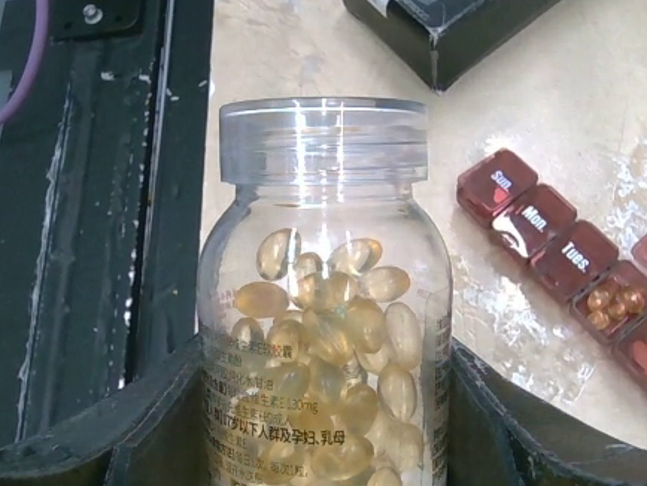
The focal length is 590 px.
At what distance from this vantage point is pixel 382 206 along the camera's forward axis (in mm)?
102

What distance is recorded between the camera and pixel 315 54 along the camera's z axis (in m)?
0.400

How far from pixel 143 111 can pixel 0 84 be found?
11.9cm

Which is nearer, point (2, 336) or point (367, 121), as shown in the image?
point (367, 121)

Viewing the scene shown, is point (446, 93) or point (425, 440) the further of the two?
point (446, 93)

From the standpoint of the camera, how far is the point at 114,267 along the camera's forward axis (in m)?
0.366

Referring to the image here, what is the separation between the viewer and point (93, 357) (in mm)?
346

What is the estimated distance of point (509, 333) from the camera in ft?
1.014

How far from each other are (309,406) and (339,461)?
0.036ft

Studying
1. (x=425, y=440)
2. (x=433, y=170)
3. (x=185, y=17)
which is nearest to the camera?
(x=425, y=440)

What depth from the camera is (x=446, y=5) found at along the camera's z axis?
32.9 cm

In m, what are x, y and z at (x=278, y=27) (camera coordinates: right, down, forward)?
(-0.031, -0.149, 0.415)

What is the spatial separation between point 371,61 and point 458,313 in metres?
0.177

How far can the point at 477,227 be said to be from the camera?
1.096ft

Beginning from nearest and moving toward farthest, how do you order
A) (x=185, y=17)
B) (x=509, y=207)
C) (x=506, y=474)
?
(x=506, y=474) → (x=509, y=207) → (x=185, y=17)

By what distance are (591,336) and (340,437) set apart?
0.804 ft

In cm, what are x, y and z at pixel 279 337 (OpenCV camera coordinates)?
(-0.7, 1.6, 9.8)

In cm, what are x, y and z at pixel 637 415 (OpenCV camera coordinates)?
(15.6, 8.6, 28.2)

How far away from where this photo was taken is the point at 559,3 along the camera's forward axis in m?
0.377

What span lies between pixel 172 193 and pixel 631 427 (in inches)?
11.69

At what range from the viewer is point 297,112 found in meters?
0.095

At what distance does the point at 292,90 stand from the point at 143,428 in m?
0.335
